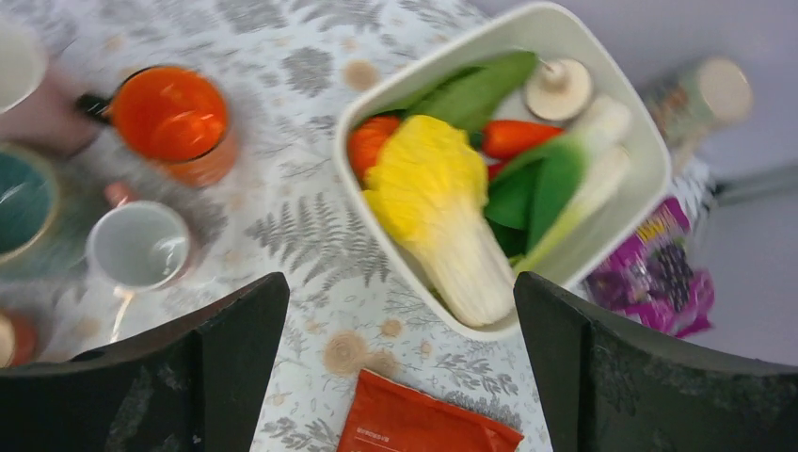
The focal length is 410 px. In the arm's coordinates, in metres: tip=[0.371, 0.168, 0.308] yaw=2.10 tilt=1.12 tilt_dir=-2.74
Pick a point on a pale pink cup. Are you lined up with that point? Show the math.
Pale pink cup: at (42, 122)
Going straight down, the gripper lands at: (336, 310)
Error right in the picture ≈ -0.238 m
Error up in the picture ≈ 0.137 m
Picture right, in the arm's axes = (cos(yaw), sin(yaw)) = (cos(2.10), sin(2.10)) = (-0.505, 0.863)
Picture up, in the arm's axes = (-sin(yaw), cos(yaw)) = (-0.863, -0.505)
Move = error right × picture right + error up × picture up = -0.238 × (-0.505, 0.863) + 0.137 × (-0.863, -0.505) = (0.002, -0.275) m
Goal = tip + move = (0.371, 0.168) + (0.002, -0.275) = (0.373, -0.107) m
Distance to move = √(0.002² + (-0.275)²) = 0.275 m
Lined up (within 0.02 m)? 0.275 ≥ 0.02, so no
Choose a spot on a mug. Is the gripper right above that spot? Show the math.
Mug: at (54, 206)
Going straight down, the gripper lands at: (336, 310)
Error right in the picture ≈ -0.220 m
Error up in the picture ≈ 0.071 m
Picture right, in the arm's axes = (cos(yaw), sin(yaw)) = (cos(2.10), sin(2.10)) = (-0.505, 0.863)
Picture up, in the arm's axes = (-sin(yaw), cos(yaw)) = (-0.863, -0.505)
Move = error right × picture right + error up × picture up = -0.220 × (-0.505, 0.863) + 0.071 × (-0.863, -0.505) = (0.050, -0.226) m
Goal = tip + move = (0.371, 0.168) + (0.050, -0.226) = (0.421, -0.058) m
Distance to move = √(0.050² + (-0.226)²) = 0.231 m
Lined up (within 0.02 m)? 0.231 ≥ 0.02, so no
